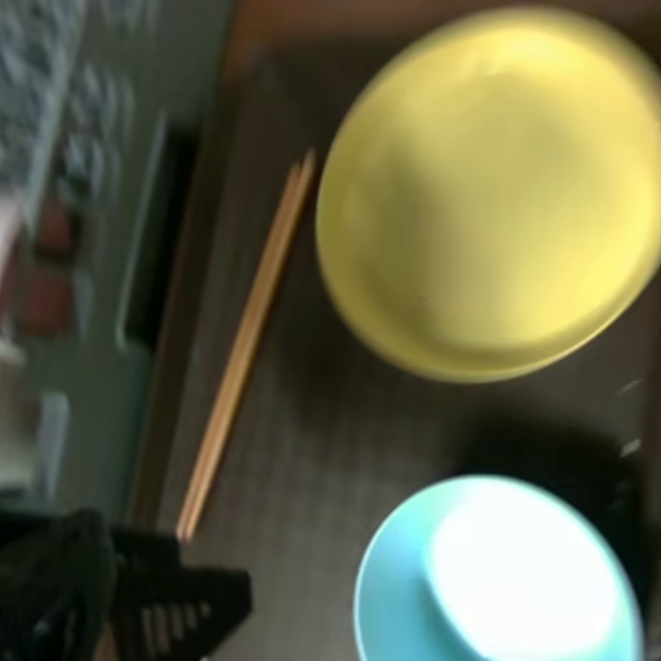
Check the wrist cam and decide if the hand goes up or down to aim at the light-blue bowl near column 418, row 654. Down.
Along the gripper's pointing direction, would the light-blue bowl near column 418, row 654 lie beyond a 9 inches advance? No.
